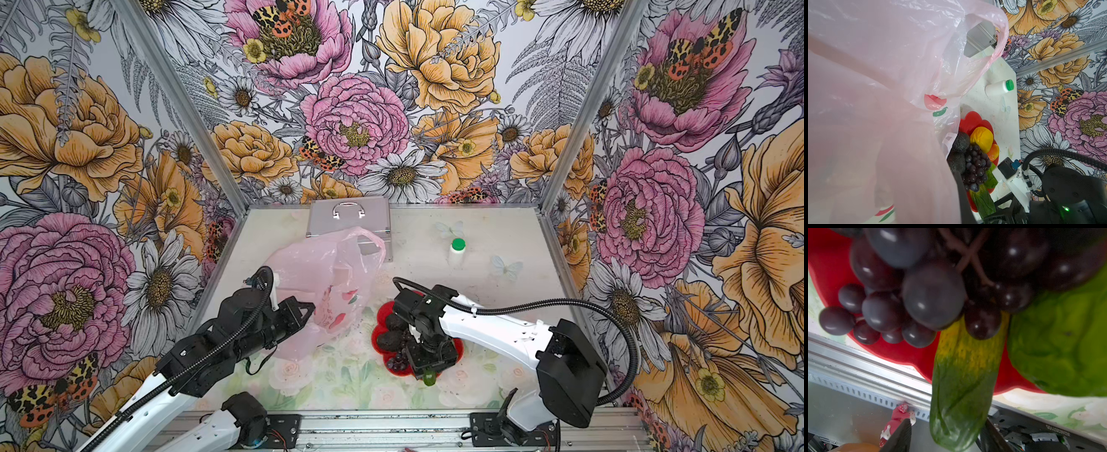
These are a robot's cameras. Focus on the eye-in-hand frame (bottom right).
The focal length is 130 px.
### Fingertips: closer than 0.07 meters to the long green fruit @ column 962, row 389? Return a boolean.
True

